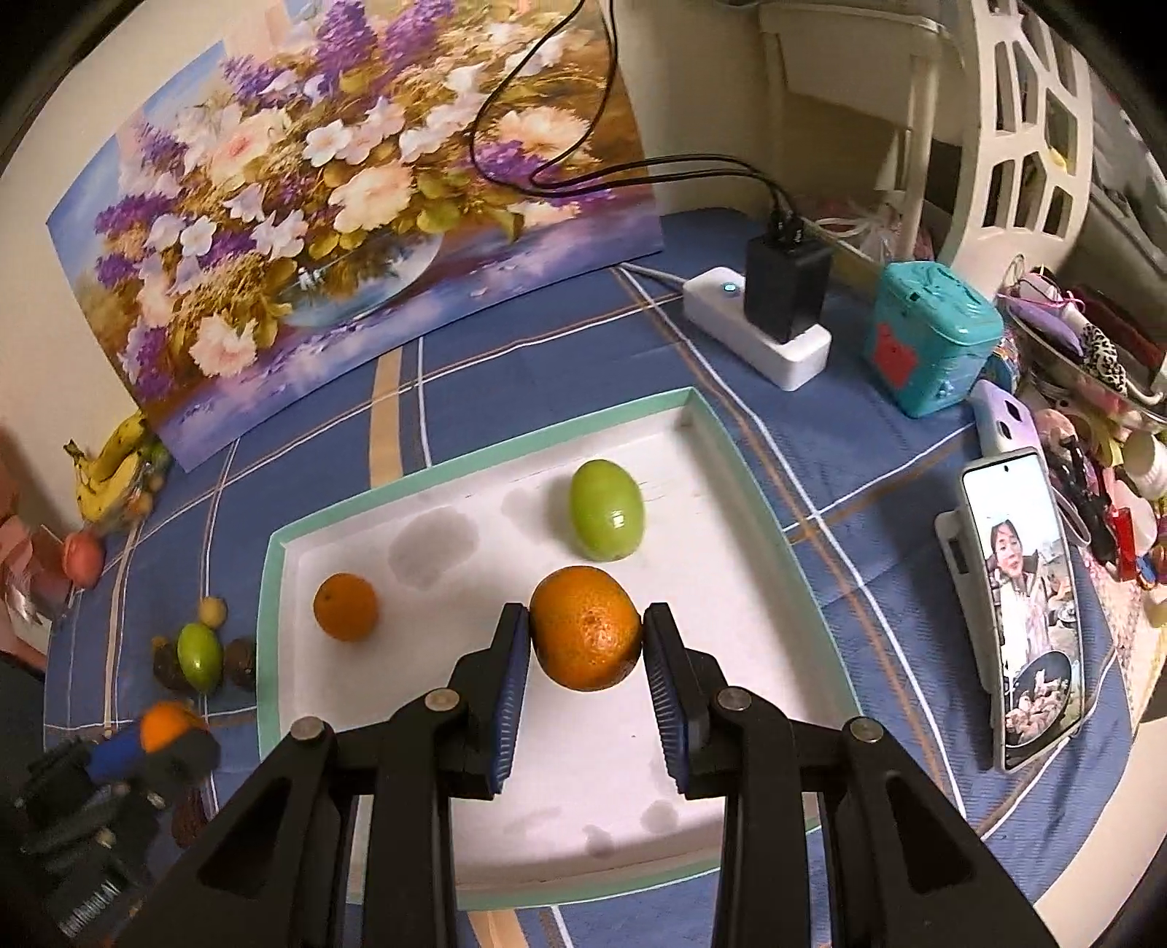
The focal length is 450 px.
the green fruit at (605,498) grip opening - 3.4 cm
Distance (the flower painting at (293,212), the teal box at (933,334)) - 47.6 cm
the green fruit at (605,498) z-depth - 20.7 cm
